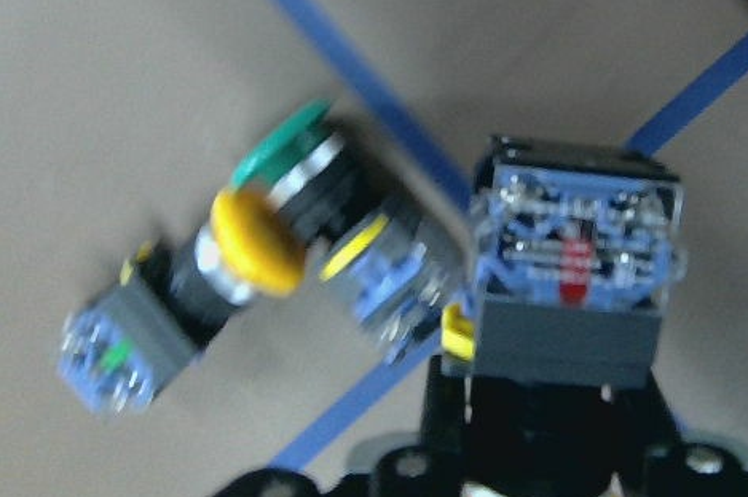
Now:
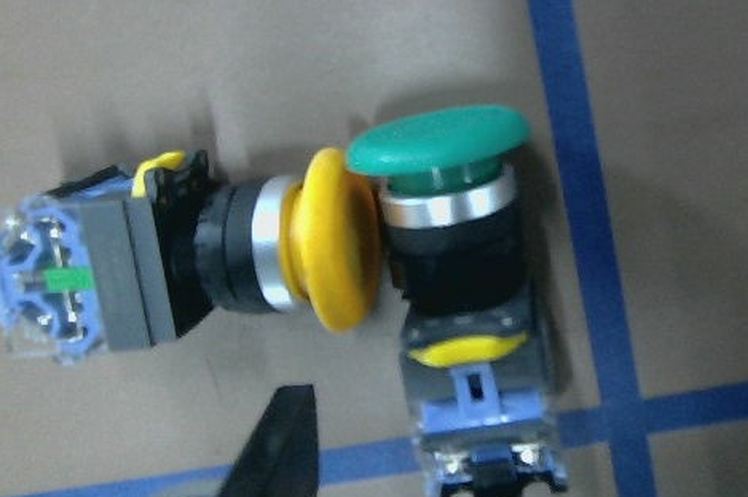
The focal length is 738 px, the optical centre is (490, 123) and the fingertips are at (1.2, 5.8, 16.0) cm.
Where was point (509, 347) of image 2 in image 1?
[380, 233]
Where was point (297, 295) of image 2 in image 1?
[248, 281]
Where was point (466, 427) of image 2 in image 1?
[384, 299]
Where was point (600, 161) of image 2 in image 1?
[403, 101]
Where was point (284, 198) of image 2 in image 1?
[210, 232]
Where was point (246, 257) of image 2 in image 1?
[201, 281]
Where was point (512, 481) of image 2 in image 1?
[433, 316]
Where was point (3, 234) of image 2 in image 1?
[66, 355]
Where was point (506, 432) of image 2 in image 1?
[406, 288]
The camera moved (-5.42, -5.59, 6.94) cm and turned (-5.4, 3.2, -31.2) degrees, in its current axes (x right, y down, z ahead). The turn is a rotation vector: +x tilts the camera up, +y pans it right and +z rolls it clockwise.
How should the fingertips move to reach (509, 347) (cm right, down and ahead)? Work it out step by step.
Match in image 1: (380, 233)
Lens distortion: small
Without the rotation = (380, 233) rotated by (5.4, -3.2, 31.2) degrees = (317, 83)
Disparity in y = 83 − 347 = -264 px
Pixels from centre = 83 − 123 = -40 px
Depth = (focal length × move down − pixels from centre × move ahead) / disparity = (738 × (-5.59) − (-40) × 6.94) / (-264) = (-4125.42 − (-277.6)) / (-264) = -3847.82 / (-264) = 14.6 cm
Right of the camera = (x − centre x) × depth / focal length = (509 − 490) × 14.6 / 738 = 0.4 cm
Down from the camera = (y − centre y) × depth / focal length = (347 − 123) × 14.6 / 738 = 4.4 cm
From the fingertips = (right, down, depth) − fingertips = (0.4, 4.4, 14.6) − (1.2, 5.8, 16.0) = (-0.8, -1.4, -1.4) cm
Would closing now pinch that exact spot? maybe
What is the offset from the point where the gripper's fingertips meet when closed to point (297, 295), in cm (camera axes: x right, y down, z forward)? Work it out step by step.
Match in image 1: (248, 281)
Lens distortion: small
Without the rotation = (248, 281) rotated by (5.4, -3.2, 31.2) degrees = (176, 55)
Disparity in y = 55 − 295 = -240 px
Pixels from centre = 55 − 123 = -68 px
Depth = (focal length × move down − pixels from centre × move ahead) / disparity = (738 × (-5.59) − (-68) × 6.94) / (-240) = (-4125.42 − (-471.92)) / (-240) = -3653.5 / (-240) = 15.2 cm
Right of the camera = (x − centre x) × depth / focal length = (297 − 490) × 15.2 / 738 = -4.0 cm
Down from the camera = (y − centre y) × depth / focal length = (295 − 123) × 15.2 / 738 = 3.5 cm
From the fingertips = (right, down, depth) − fingertips = (-4.0, 3.5, 15.2) − (1.2, 5.8, 16.0) = (-5.2, -2.3, -0.8) cm
Would closing now pinch that exact spot? no
